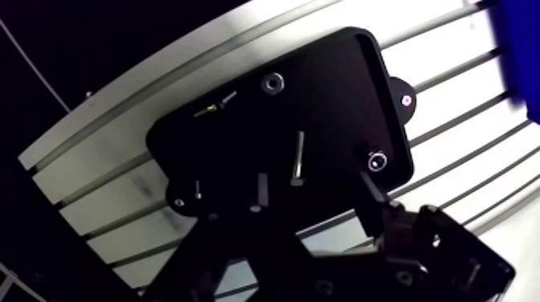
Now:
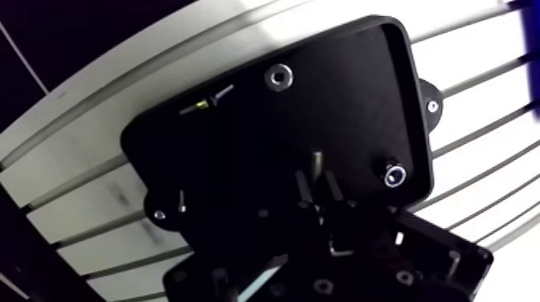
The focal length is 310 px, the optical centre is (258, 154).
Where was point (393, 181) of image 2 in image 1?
[376, 166]
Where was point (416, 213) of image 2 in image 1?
[406, 194]
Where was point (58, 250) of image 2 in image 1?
[88, 242]
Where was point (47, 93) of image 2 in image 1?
[80, 103]
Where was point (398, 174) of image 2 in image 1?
[381, 160]
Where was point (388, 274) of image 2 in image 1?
on the gripper
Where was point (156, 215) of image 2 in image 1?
[176, 203]
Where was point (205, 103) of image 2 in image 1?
[214, 107]
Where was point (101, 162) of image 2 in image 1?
[128, 160]
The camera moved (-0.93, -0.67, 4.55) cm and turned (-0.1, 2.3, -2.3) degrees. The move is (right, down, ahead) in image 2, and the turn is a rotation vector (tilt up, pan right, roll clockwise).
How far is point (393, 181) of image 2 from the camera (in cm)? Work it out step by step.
Match in image 1: (376, 166)
Lens distortion: too large to triangulate
Depth by eye ≈ 21.9 cm
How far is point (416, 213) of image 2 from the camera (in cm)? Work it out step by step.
Match in image 1: (406, 194)
Lens distortion: too large to triangulate
Depth by eye ≈ 25.6 cm
